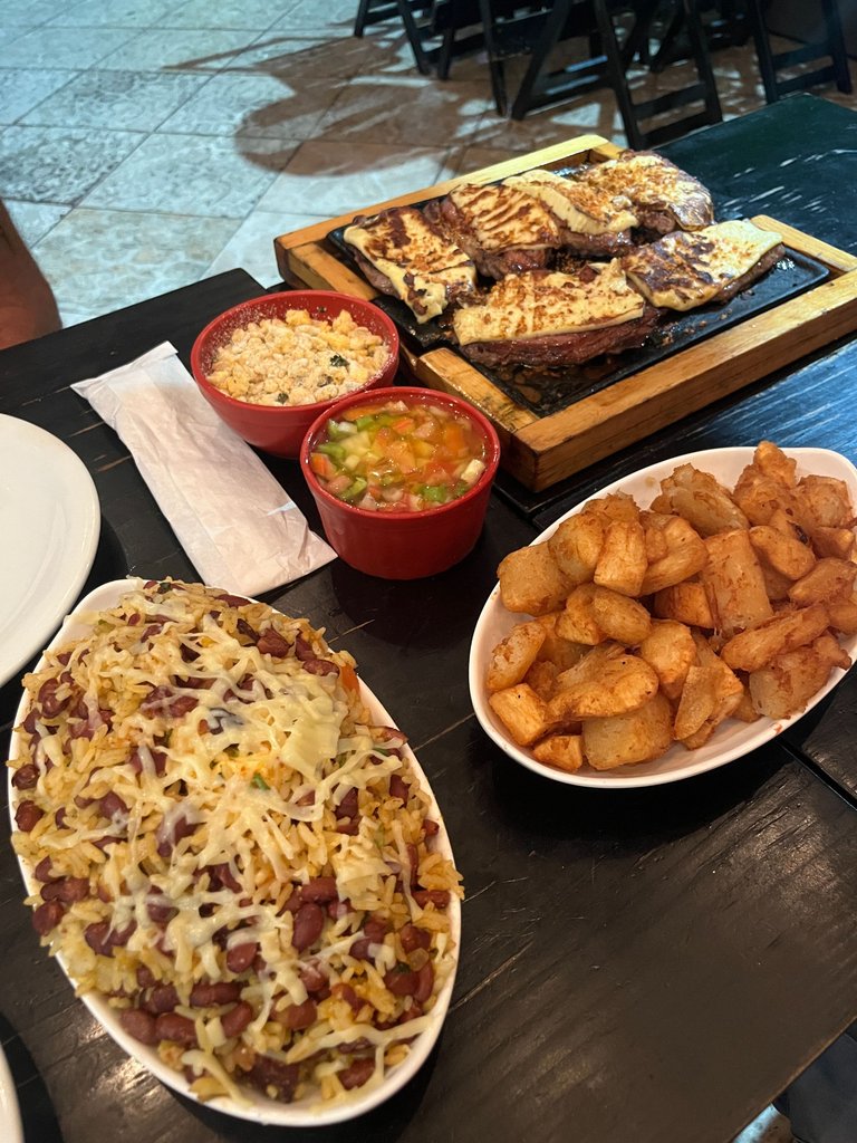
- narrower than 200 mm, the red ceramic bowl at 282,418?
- Yes.
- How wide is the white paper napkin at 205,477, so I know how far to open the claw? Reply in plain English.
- roughly 62 mm
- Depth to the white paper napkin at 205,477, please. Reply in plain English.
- About 640 mm from the camera.
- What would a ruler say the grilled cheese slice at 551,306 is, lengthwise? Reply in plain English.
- About 115 mm.
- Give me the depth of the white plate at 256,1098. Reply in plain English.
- The depth is 393 mm.
